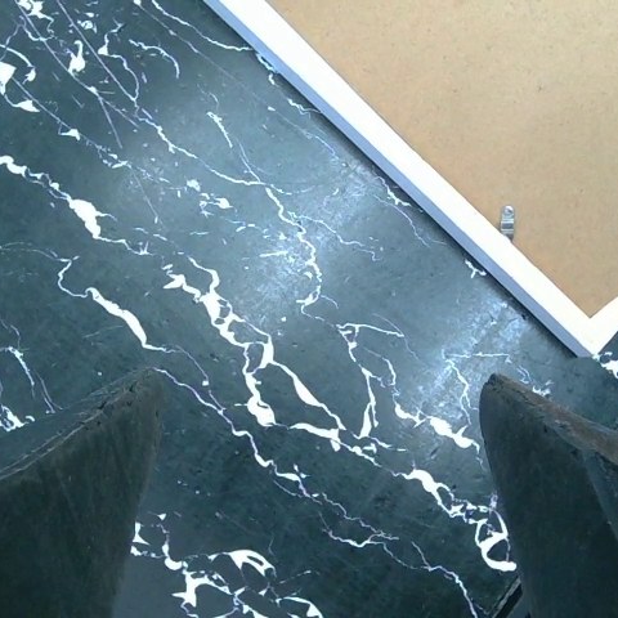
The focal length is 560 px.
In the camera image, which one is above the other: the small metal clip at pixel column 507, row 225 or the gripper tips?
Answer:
the small metal clip at pixel column 507, row 225
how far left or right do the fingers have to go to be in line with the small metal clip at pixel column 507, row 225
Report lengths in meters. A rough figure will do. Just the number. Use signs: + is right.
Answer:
0.11
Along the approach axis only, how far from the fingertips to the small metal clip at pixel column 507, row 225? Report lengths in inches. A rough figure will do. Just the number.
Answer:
7
